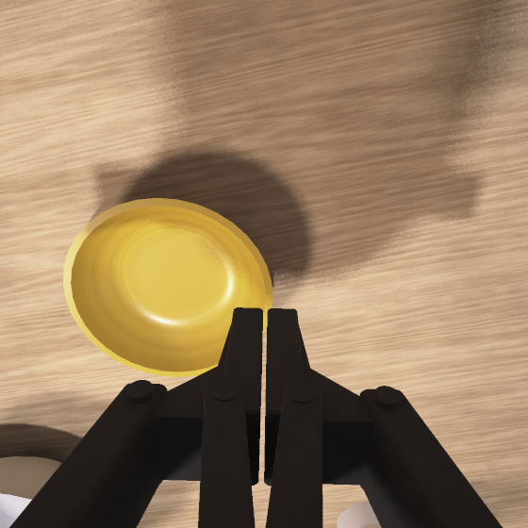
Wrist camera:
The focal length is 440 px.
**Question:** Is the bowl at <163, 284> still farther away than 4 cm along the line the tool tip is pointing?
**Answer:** yes

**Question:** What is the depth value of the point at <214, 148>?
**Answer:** ~17.2 cm

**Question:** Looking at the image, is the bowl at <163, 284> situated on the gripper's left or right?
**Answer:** left

